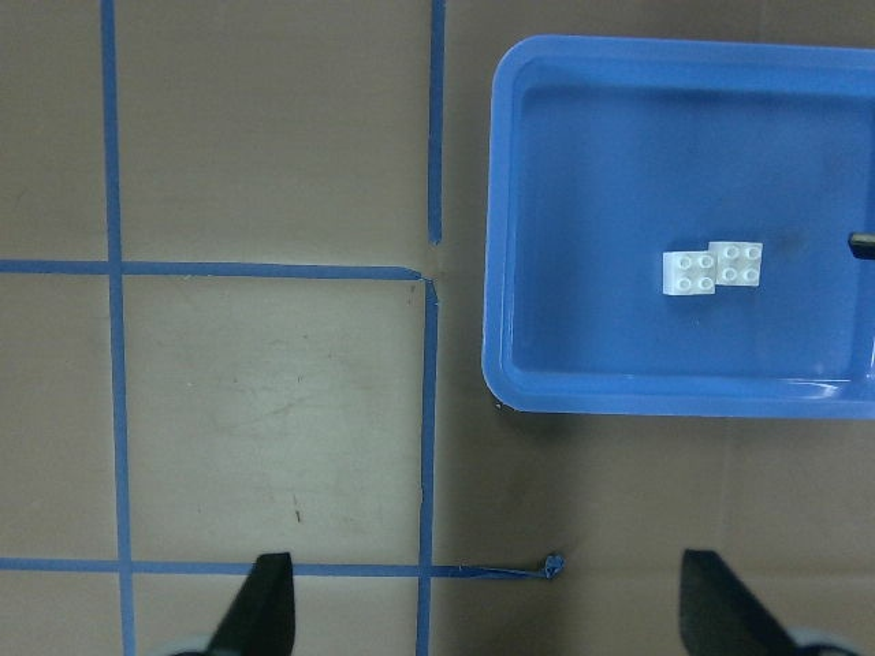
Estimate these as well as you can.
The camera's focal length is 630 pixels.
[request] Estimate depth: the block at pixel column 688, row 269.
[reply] approx. 46.4 cm
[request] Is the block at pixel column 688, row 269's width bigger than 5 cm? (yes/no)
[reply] no
